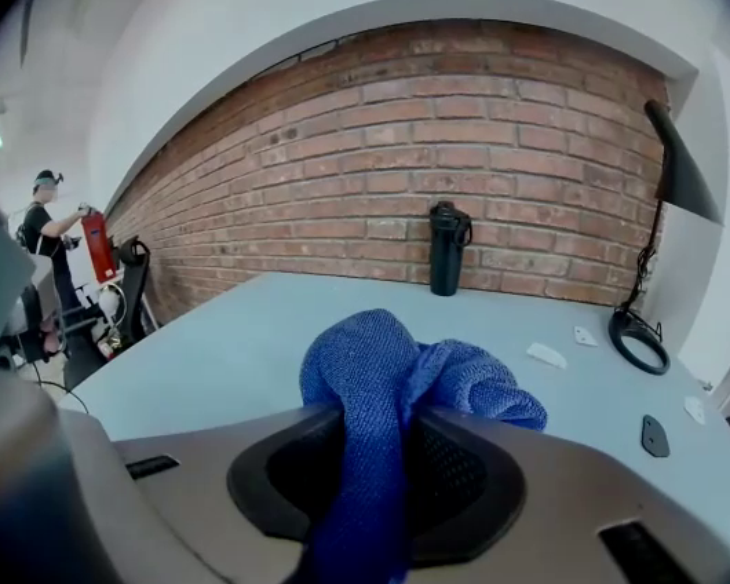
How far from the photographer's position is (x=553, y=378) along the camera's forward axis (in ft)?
0.73

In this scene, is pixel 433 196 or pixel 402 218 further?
pixel 402 218

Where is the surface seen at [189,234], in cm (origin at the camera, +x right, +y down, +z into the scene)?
(-93.5, -30.4, 91.6)

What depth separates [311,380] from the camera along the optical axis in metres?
0.11

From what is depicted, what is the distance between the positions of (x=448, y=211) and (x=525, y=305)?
0.29 m

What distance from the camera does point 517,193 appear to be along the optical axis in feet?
1.25

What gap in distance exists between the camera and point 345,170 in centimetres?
51.5

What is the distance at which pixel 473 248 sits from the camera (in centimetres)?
47.3

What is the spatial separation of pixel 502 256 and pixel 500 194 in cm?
15.0

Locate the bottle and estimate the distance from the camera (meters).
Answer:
(449, 248), 0.431 meters

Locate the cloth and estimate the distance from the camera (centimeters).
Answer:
(387, 367), 9.3 centimeters

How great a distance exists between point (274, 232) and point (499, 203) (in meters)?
0.68

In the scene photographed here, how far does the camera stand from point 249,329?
0.41 m

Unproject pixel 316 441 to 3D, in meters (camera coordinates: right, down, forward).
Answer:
(-0.020, 0.059, 0.071)

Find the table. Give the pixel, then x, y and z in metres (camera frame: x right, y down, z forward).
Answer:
(214, 346), at (-0.298, 0.105, 0.357)

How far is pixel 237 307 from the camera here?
0.50 metres

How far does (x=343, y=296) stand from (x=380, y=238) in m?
0.19

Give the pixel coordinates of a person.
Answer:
[43,234]

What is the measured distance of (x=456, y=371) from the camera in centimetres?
9.4

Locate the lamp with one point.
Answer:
(678, 167)

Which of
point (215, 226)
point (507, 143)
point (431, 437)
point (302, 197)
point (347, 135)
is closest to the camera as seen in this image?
point (431, 437)

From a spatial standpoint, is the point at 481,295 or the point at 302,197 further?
the point at 302,197
